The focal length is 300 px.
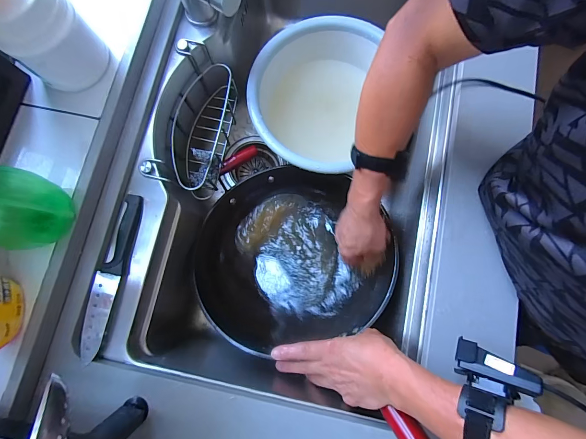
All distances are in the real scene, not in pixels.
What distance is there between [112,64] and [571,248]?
58.1cm

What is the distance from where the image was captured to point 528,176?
0.294 metres

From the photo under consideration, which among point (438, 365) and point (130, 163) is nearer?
point (438, 365)

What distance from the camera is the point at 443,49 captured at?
277mm

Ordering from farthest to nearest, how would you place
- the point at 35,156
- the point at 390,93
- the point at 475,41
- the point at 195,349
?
the point at 195,349 → the point at 35,156 → the point at 390,93 → the point at 475,41

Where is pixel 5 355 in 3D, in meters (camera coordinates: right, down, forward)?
(-0.350, 0.166, 0.360)

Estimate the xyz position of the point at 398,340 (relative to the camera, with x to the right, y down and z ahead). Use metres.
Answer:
(0.156, 0.179, 0.436)

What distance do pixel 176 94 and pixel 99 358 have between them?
418 mm

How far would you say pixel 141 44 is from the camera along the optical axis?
17.82 inches

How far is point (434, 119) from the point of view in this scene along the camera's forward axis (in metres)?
0.443

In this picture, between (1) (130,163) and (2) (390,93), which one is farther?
(1) (130,163)

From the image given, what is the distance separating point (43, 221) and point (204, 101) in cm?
35.0

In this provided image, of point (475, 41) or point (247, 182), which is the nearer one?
point (475, 41)

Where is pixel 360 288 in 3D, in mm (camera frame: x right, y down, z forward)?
(121, 124, 530)

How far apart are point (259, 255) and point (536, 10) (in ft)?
1.677

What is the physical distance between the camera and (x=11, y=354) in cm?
35.6

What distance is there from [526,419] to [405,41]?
360 millimetres

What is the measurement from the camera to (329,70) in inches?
26.15

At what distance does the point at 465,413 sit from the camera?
0.889ft

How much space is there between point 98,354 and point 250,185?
1.196 ft

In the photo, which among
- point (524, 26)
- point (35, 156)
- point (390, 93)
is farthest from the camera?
point (35, 156)

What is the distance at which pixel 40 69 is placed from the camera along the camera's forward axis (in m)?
0.376

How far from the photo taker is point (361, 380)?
1.182 feet
